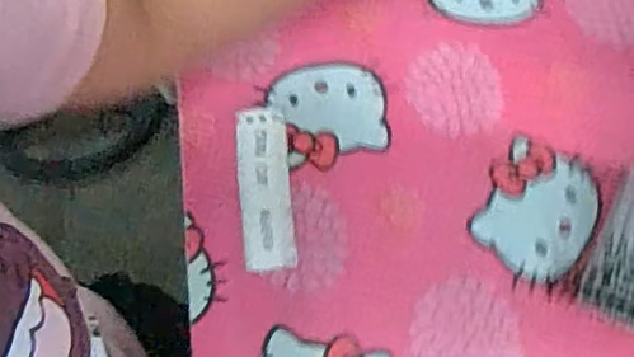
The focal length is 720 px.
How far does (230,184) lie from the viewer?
1.483 feet

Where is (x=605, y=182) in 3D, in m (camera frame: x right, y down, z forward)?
(0.179, 0.002, 0.451)

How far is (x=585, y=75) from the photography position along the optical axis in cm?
48.3

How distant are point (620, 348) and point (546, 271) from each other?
58 mm

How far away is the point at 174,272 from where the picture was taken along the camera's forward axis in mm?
490

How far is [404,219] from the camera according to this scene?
17.34 inches

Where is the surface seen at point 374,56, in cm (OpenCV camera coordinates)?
(3.8, -8.1, 48.3)

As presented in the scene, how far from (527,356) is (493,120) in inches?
5.91

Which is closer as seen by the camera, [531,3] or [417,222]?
[417,222]

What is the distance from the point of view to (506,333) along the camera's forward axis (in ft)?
1.354

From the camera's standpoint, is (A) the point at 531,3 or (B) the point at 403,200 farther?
(A) the point at 531,3

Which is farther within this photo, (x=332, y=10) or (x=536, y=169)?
(x=332, y=10)

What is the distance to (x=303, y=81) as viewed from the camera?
0.476 m

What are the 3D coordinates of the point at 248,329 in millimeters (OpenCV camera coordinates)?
(-40, 88, 415)

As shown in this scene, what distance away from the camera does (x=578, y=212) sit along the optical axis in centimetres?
44.3

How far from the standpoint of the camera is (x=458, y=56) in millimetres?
484

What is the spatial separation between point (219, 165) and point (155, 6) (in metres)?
0.109

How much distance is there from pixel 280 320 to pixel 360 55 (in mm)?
185

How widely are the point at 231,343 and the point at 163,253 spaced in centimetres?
11.0

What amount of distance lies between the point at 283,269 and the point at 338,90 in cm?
12.6

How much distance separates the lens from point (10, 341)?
0.855ft
